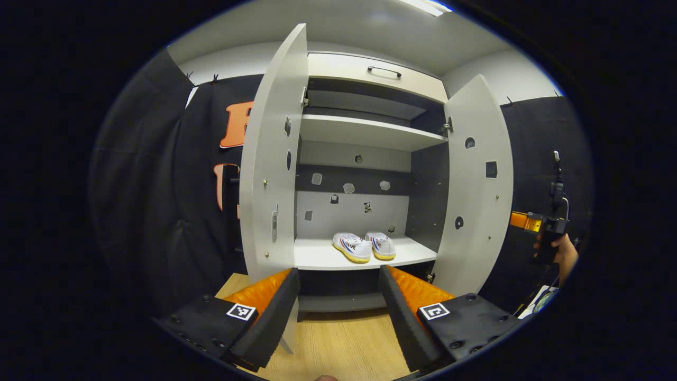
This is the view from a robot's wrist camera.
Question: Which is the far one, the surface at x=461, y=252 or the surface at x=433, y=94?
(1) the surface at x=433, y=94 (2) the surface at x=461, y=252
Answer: (1) the surface at x=433, y=94

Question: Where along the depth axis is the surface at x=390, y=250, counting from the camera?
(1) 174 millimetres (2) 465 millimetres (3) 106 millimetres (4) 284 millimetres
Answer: (2) 465 millimetres

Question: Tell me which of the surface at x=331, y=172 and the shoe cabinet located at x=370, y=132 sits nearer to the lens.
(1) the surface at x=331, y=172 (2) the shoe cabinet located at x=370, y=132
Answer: (2) the shoe cabinet located at x=370, y=132

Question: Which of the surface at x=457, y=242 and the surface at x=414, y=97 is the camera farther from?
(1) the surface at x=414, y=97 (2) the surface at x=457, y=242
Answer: (1) the surface at x=414, y=97

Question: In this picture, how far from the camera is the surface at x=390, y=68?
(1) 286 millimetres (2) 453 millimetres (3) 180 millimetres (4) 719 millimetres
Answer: (2) 453 millimetres

